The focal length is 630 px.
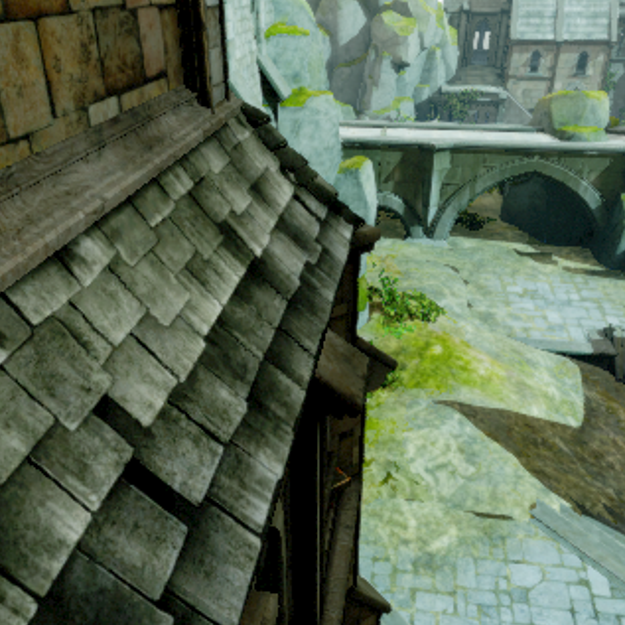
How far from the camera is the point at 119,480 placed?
267 centimetres

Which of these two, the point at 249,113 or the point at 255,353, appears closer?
the point at 255,353

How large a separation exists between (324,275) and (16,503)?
3.72 metres

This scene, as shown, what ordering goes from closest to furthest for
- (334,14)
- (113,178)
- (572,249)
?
(113,178) < (572,249) < (334,14)

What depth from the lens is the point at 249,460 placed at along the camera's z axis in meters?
3.37

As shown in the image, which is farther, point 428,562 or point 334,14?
point 334,14

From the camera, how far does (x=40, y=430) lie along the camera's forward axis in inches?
97.5

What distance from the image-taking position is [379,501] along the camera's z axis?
52.9 ft

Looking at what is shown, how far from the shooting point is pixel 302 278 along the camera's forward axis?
5272mm

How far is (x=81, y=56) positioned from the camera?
12.3ft

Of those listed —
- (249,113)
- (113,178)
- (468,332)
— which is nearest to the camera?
(113,178)

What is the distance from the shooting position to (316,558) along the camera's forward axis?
557 centimetres

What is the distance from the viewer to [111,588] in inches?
91.7

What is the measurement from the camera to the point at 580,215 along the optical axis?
103 ft

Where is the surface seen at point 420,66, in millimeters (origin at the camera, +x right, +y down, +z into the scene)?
(9654, -21716, 58249)

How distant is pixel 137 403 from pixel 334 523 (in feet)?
17.9

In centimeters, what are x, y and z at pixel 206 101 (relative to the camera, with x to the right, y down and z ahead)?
(-91, -177, 553)

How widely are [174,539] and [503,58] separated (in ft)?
217

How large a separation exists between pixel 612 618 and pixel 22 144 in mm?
14591

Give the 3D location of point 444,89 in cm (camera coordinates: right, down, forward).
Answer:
(1156, -1927, 5709)

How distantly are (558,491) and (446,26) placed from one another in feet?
173

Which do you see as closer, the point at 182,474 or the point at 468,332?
the point at 182,474

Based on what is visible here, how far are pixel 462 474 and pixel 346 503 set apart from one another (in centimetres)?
943
